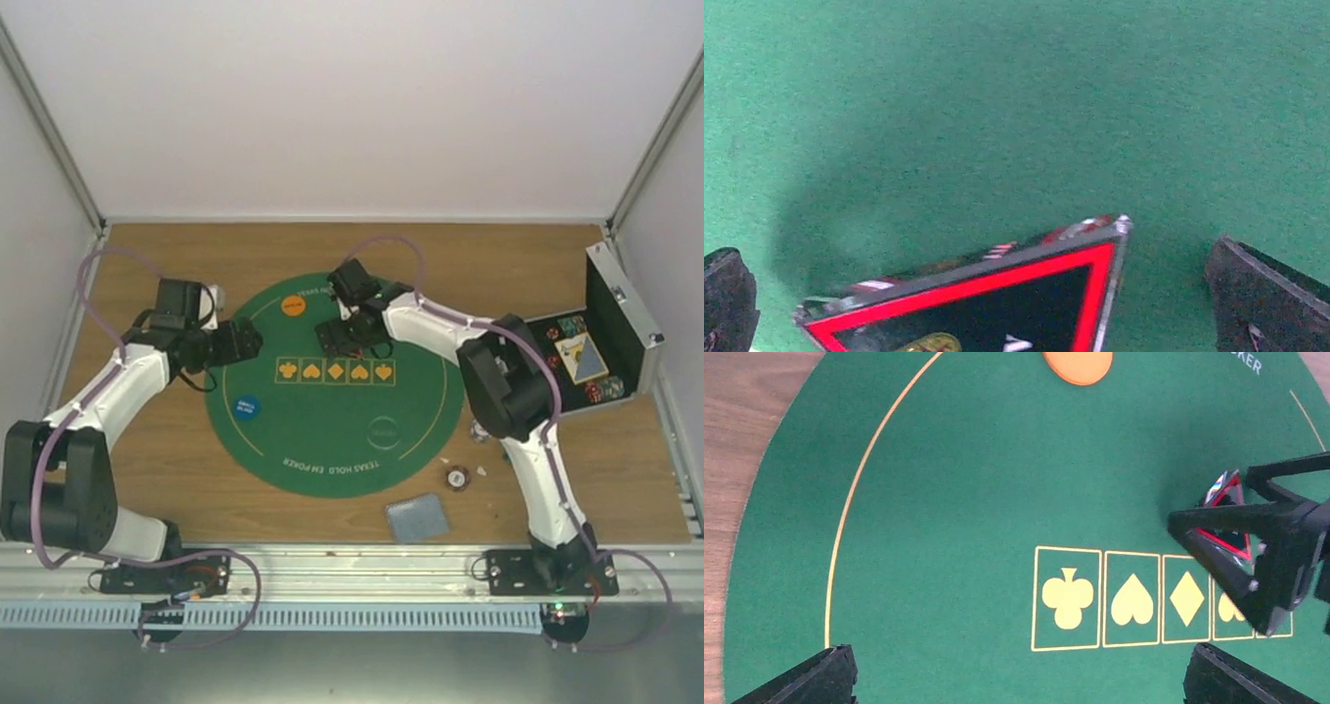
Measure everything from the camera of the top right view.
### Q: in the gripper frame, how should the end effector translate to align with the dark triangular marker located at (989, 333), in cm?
0.2 right, then 0.6 down

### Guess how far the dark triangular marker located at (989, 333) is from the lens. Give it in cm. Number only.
9.0

